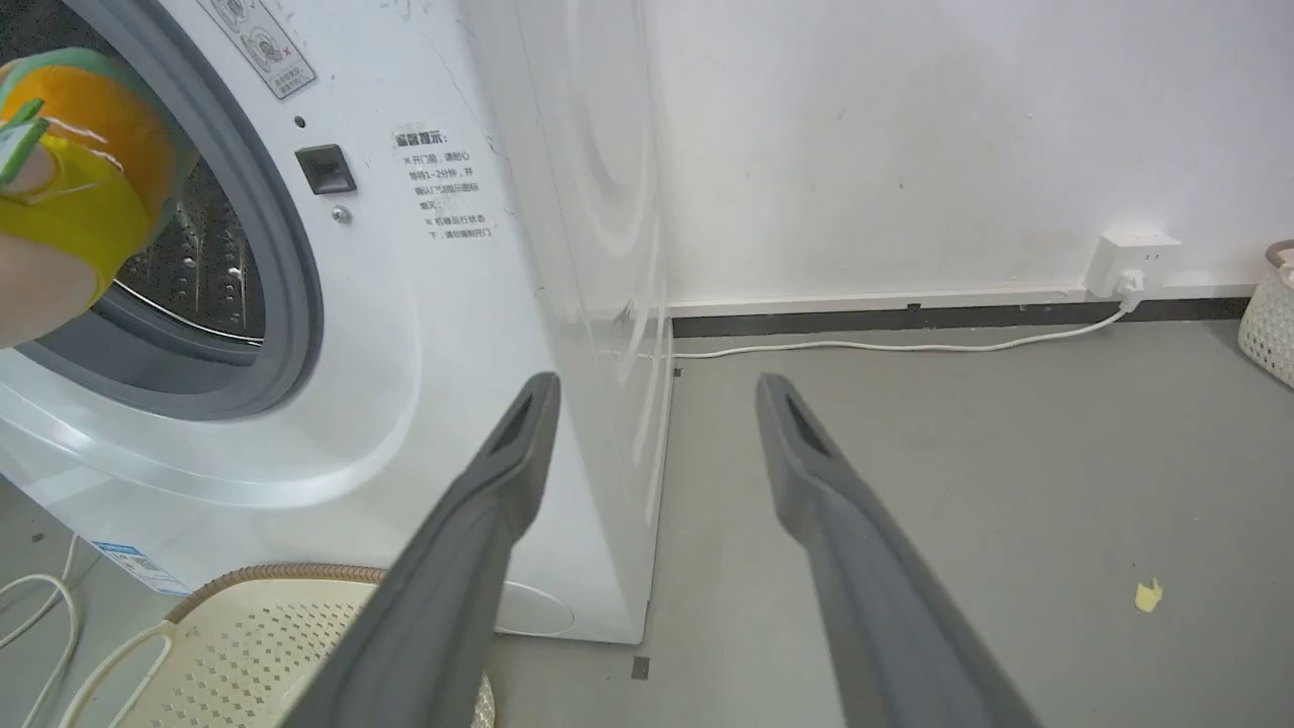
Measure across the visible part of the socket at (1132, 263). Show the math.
Real size: about 11.6 cm
Edges: (1090, 263), (1175, 263)
Size in pixels = 1175 - 1090 = 85 px
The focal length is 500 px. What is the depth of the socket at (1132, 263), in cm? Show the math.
Depth = focal length * real size / size in pixels = 500 * 11.6 / 85 = 68.2 cm
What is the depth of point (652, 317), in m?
0.609
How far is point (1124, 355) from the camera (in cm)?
71.6
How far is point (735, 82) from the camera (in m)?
0.639
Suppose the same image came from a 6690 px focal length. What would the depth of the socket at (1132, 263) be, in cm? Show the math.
Depth = focal length * real size / size in pixels = 6690 * 11.6 / 85 = 913.0 cm
